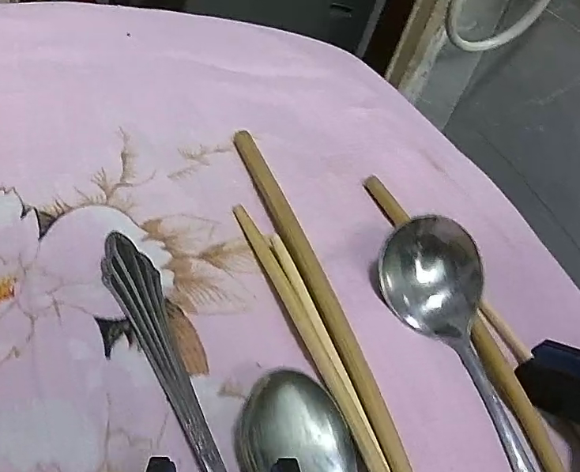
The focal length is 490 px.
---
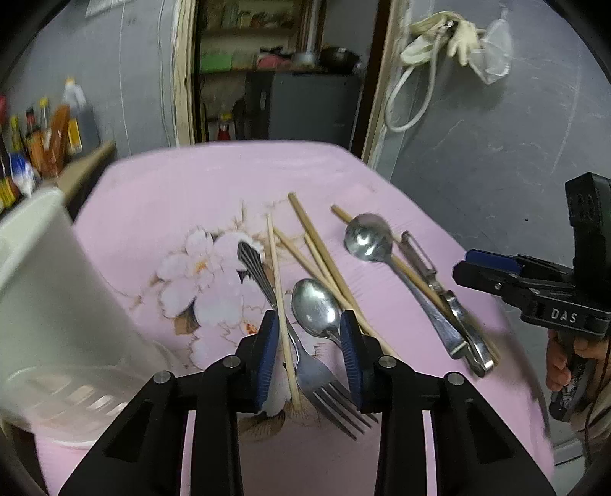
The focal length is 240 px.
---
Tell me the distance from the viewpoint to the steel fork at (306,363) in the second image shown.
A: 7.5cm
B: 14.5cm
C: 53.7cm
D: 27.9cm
B
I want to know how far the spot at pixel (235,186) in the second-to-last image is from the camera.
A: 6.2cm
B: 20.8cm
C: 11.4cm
B
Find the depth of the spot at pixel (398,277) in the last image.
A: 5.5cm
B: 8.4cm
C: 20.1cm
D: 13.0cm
C
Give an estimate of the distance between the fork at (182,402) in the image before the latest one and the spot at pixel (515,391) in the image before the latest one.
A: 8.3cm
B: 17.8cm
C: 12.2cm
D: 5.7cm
C
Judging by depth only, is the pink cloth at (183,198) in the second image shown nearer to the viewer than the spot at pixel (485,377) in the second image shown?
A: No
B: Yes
A
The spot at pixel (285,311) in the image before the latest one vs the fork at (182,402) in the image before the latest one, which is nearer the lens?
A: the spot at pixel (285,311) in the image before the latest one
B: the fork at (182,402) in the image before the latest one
B
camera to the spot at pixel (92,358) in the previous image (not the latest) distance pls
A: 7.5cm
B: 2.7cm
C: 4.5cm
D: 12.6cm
D
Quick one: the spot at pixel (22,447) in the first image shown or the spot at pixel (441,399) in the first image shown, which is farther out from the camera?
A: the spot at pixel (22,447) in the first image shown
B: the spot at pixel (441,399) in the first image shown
B
